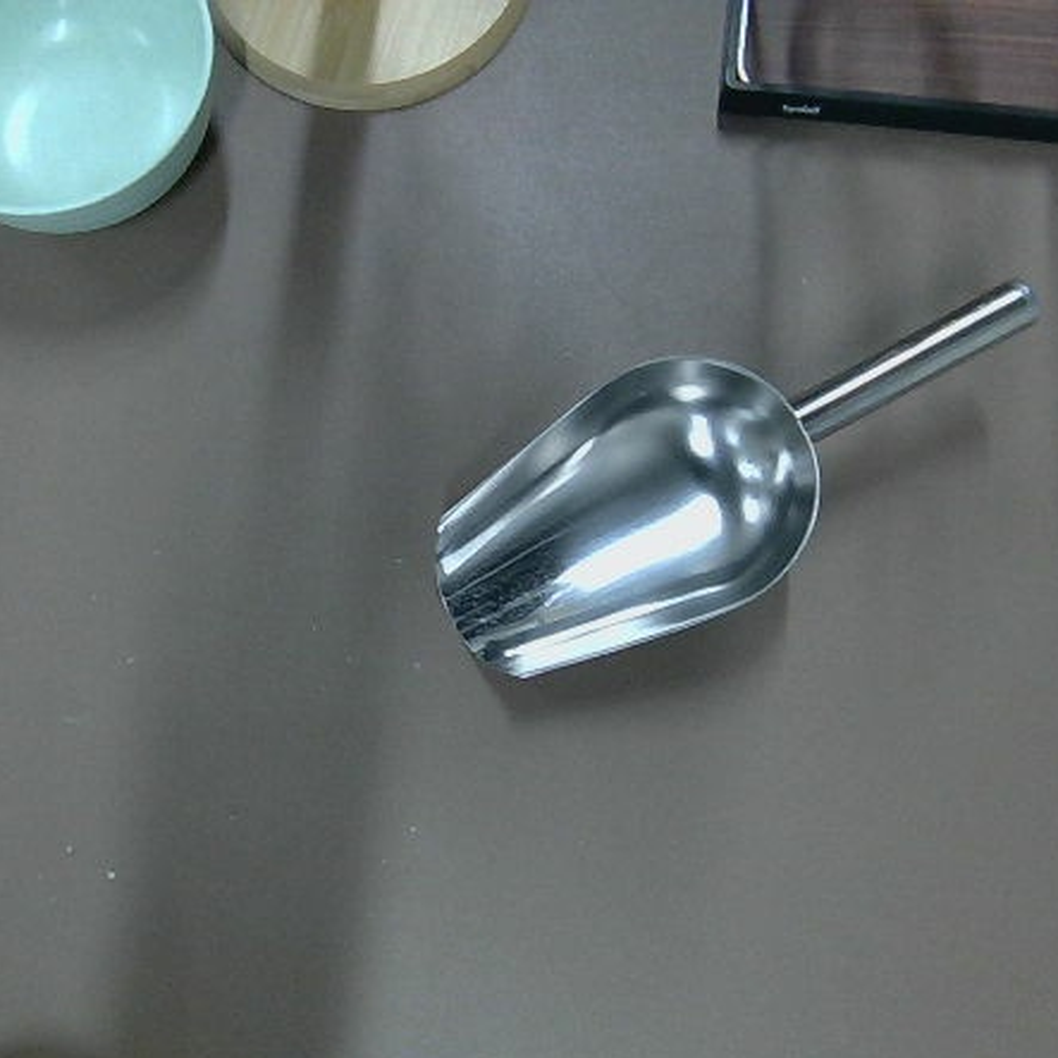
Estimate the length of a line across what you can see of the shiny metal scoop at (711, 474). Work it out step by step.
True span ≈ 23.7 cm
Endpoints: (447, 607), (1035, 313)
Span in pixels = √((1035 − 447)² + (607 − 313)²) = 657 px
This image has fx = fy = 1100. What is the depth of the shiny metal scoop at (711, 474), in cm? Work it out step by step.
Depth = focal length × true span / span in pixels = 1100 × 23.7 / 657 = 39.7 cm
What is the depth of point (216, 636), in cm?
44.2
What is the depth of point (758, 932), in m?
0.413
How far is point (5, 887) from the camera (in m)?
0.428
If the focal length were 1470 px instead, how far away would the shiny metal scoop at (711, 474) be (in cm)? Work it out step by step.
Depth = focal length × true span / span in pixels = 1470 × 23.7 / 657 = 53.0 cm
